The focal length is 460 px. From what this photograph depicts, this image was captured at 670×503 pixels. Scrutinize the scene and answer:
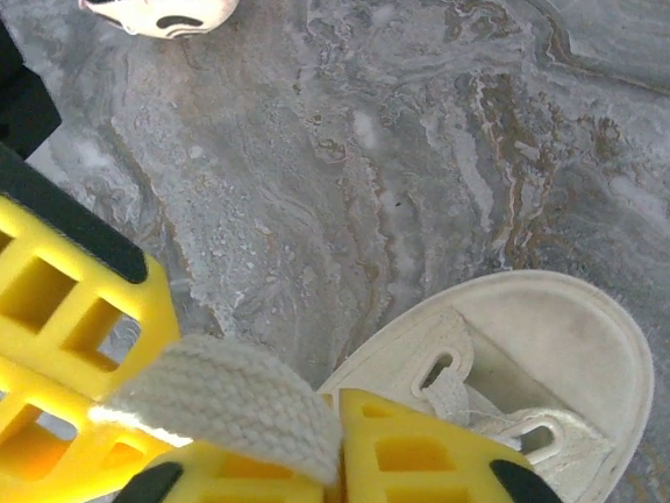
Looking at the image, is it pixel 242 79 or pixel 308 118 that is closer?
pixel 308 118

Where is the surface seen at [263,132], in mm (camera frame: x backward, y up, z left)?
(-301, 80, 48)

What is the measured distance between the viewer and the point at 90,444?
0.250 feet

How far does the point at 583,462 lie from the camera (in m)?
0.146

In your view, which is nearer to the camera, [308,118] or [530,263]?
[530,263]

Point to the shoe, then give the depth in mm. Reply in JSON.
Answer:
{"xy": [563, 347], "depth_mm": 158}

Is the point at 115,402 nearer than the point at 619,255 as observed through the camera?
Yes

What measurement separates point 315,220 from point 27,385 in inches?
7.82

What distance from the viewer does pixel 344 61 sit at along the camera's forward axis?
0.318 metres

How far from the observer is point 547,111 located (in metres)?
0.268

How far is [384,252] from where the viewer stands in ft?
0.806

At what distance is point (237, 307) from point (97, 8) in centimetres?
23.8

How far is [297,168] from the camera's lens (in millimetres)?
282

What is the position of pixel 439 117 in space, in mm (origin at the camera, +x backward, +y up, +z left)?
(-280, 83, -65)

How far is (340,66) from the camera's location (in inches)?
12.44

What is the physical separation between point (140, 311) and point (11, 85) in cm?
6.9

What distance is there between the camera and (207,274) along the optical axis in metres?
0.259

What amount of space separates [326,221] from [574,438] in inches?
6.32
